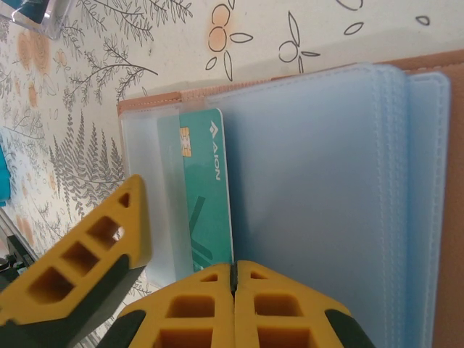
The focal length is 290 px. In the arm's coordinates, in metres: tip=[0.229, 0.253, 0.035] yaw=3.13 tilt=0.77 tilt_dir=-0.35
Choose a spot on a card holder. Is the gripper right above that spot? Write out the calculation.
Card holder: pixel (320, 143)
Going straight down, the gripper lands at: (265, 258)
Offset right in the picture ≈ 0.019 m
Offset up in the picture ≈ 0.044 m
Picture right, in the arm's axes = (cos(yaw), sin(yaw)) = (cos(3.13), sin(3.13)) = (-1.000, 0.012)
Picture up, in the arm's axes = (-sin(yaw), cos(yaw)) = (-0.012, -1.000)
Move = offset right * picture right + offset up * picture up = 0.019 * (-1.000, 0.012) + 0.044 * (-0.012, -1.000) = (-0.020, -0.044) m
Target = tip + move = (0.229, 0.253) + (-0.020, -0.044) = (0.209, 0.209) m
Distance to move = sqrt((-0.020)^2 + (-0.044)^2) = 0.048 m
Lined up (within 0.02 m)? 0.048 >= 0.02, so no
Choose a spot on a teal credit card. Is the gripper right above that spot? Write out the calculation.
Teal credit card: pixel (201, 127)
Going straight down, the gripper lands at: (265, 258)
Offset right in the picture ≈ -0.021 m
Offset up in the picture ≈ 0.048 m
Picture right, in the arm's axes = (cos(yaw), sin(yaw)) = (cos(3.13), sin(3.13)) = (-1.000, 0.012)
Picture up, in the arm's axes = (-sin(yaw), cos(yaw)) = (-0.012, -1.000)
Move = offset right * picture right + offset up * picture up = -0.021 * (-1.000, 0.012) + 0.048 * (-0.012, -1.000) = (0.020, -0.048) m
Target = tip + move = (0.229, 0.253) + (0.020, -0.048) = (0.249, 0.205) m
Distance to move = sqrt(0.020^2 + (-0.048)^2) = 0.052 m
Lined up (within 0.02 m)? 0.052 >= 0.02, so no
